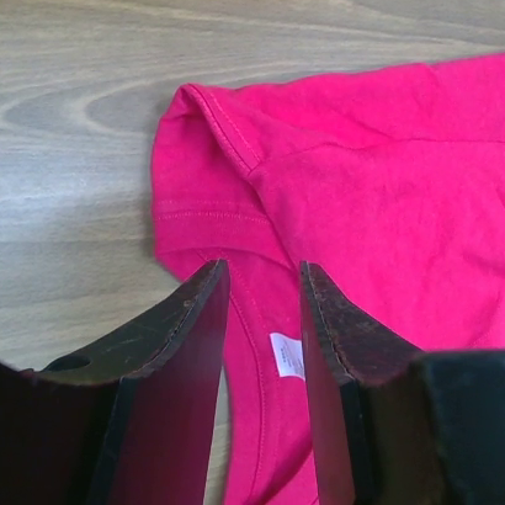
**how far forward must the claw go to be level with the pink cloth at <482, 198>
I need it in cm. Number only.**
12.0

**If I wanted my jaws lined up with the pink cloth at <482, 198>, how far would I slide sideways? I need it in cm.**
right 13.4

